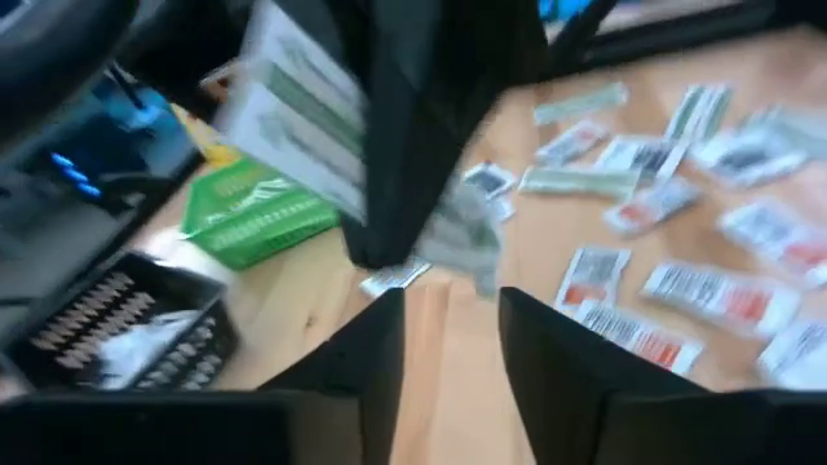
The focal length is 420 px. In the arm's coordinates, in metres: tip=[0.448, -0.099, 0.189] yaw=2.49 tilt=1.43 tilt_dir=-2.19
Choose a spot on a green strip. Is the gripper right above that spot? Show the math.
Green strip: at (334, 128)
Going straight down, the gripper lands at: (455, 309)
Error right in the picture ≈ -0.016 m
Error up in the picture ≈ 0.001 m
Picture right, in the arm's axes = (cos(yaw), sin(yaw)) = (cos(2.49), sin(2.49)) = (-0.795, 0.606)
Picture up, in the arm's axes = (-sin(yaw), cos(yaw)) = (-0.606, -0.795)
Move = error right × picture right + error up × picture up = -0.016 × (-0.795, 0.606) + 0.001 × (-0.606, -0.795) = (0.012, -0.010) m
New position = tip + move = (0.448, -0.099) + (0.012, -0.010) = (0.460, -0.109) m
Length of the move = √(0.012² + (-0.010)²) = 0.016 m
Lined up (within 0.02 m)? 0.016 < 0.02, so yes
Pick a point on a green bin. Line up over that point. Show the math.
Green bin: at (253, 213)
Going straight down, the gripper lands at: (455, 309)
Error right in the picture ≈ -0.160 m
Error up in the picture ≈ 0.226 m
Picture right, in the arm's axes = (cos(yaw), sin(yaw)) = (cos(2.49), sin(2.49)) = (-0.795, 0.606)
Picture up, in the arm's axes = (-sin(yaw), cos(yaw)) = (-0.606, -0.795)
Move = error right × picture right + error up × picture up = -0.160 × (-0.795, 0.606) + 0.226 × (-0.606, -0.795) = (-0.010, -0.277) m
New position = tip + move = (0.448, -0.099) + (-0.010, -0.277) = (0.438, -0.376) m
Length of the move = √((-0.010)² + (-0.277)²) = 0.277 m
Lined up before moving (within 0.02 m)? 0.277 ≥ 0.02, so no
